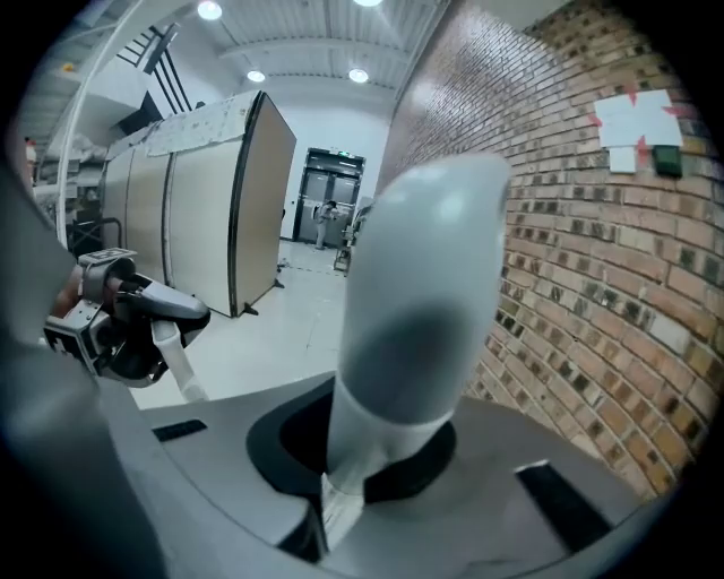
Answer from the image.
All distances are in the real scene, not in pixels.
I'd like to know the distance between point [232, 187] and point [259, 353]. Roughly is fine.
Just about 114 cm.
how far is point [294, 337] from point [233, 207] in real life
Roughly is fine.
About 106 cm, straight-line.
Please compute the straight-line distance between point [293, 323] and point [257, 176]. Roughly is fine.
It comes to 124 cm.
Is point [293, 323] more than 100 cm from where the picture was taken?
yep
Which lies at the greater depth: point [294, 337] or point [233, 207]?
Looks like point [294, 337].
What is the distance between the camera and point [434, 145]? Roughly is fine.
133 cm.
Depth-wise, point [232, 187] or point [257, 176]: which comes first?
Point [232, 187] is closest.
